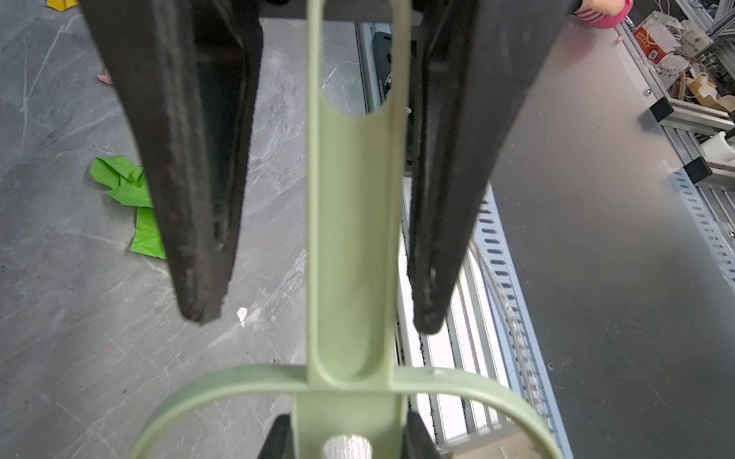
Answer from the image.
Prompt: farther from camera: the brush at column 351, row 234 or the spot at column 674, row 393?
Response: The spot at column 674, row 393.

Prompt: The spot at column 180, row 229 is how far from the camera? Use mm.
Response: About 64 mm from the camera.

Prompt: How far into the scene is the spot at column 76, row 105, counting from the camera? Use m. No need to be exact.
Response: I'd estimate 0.31 m.

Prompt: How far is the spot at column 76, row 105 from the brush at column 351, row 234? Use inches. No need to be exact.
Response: 14 in

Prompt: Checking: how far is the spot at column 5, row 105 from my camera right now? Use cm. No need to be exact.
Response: The depth is 29 cm.

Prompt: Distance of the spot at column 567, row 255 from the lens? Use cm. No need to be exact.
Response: Maybe 43 cm.

